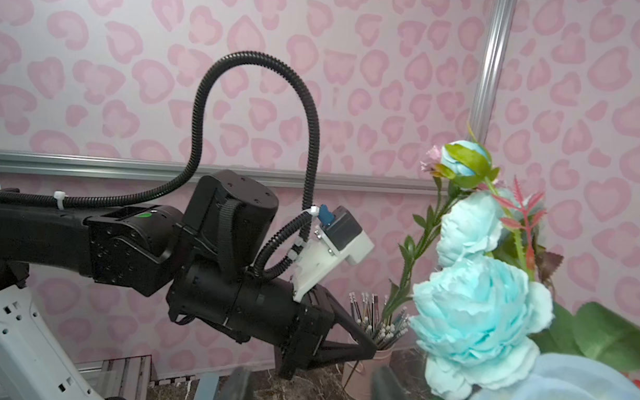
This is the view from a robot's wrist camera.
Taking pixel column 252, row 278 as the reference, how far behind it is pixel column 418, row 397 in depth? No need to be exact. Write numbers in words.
Forty-five centimetres.
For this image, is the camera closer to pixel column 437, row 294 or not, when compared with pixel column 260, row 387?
Yes.
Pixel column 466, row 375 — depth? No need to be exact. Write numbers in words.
Eighteen centimetres.
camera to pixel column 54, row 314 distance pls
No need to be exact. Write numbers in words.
Sixty-six centimetres.
